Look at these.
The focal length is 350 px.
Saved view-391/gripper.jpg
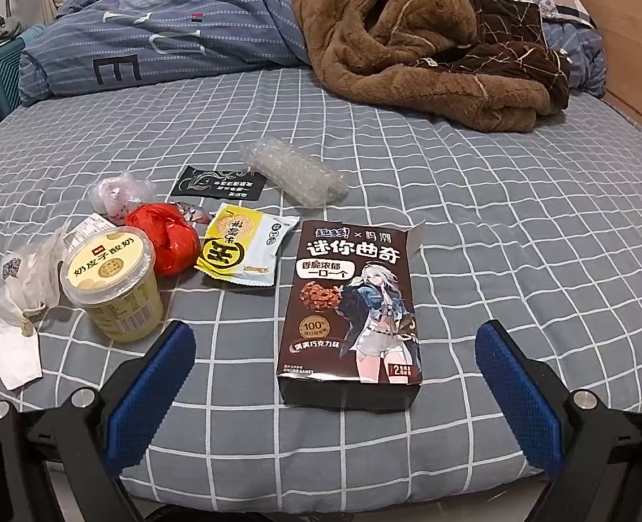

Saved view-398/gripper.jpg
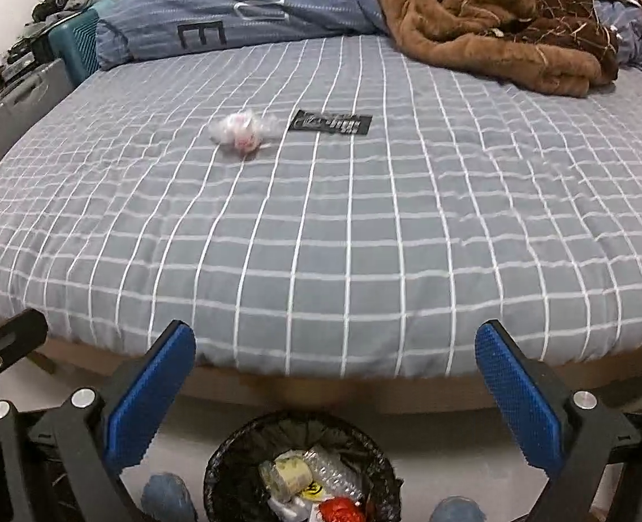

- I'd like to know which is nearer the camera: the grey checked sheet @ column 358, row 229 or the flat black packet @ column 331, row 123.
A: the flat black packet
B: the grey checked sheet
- B: the grey checked sheet
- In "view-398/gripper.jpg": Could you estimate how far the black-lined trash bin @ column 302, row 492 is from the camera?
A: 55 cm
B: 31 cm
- A: 55 cm
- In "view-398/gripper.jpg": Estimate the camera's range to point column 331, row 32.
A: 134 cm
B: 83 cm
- B: 83 cm
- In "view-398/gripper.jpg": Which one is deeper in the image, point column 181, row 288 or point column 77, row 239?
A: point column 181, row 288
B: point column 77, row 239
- B: point column 77, row 239
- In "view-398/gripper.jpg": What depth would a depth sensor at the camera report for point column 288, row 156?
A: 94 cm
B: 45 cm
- B: 45 cm
